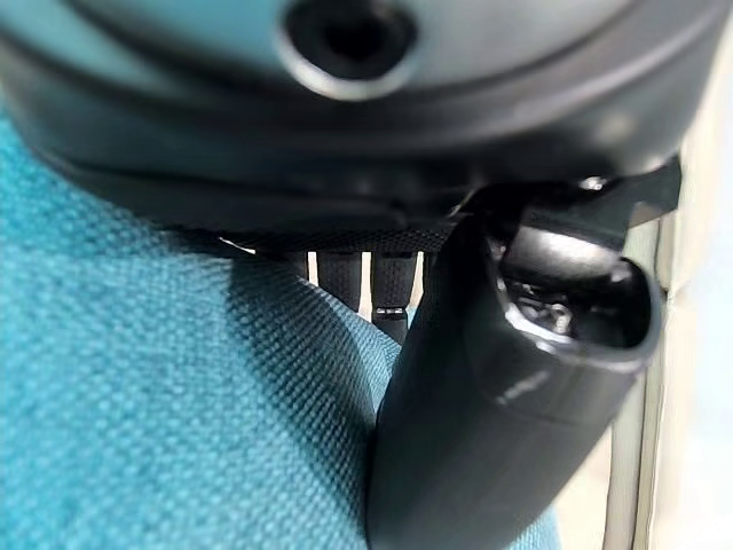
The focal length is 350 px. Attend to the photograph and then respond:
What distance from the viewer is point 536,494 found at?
7.0 cm

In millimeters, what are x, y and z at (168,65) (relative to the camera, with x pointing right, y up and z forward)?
(-27, 28, 43)

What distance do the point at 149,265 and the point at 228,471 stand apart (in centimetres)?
3.9

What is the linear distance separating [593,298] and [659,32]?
1.63 inches

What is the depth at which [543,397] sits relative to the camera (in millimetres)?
59

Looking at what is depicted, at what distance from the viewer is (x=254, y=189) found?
0.193ft

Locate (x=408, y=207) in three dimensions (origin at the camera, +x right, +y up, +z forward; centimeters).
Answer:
(0.5, 1.5, 6.4)

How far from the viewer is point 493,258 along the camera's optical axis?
62 mm

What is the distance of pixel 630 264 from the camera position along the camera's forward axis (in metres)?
0.065

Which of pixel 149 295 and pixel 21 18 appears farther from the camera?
pixel 149 295

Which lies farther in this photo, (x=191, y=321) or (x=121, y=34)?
(x=191, y=321)

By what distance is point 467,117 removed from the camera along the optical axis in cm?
5.0

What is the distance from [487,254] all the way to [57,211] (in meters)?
0.071

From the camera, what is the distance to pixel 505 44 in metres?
0.045

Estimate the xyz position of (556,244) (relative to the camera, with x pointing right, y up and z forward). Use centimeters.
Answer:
(3.1, 0.8, 6.2)

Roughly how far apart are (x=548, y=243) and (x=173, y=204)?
0.220ft

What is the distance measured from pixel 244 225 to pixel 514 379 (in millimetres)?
59

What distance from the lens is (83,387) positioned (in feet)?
0.162

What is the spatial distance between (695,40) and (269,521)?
0.318ft

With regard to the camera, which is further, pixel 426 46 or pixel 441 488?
pixel 441 488

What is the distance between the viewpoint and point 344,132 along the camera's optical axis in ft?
0.166
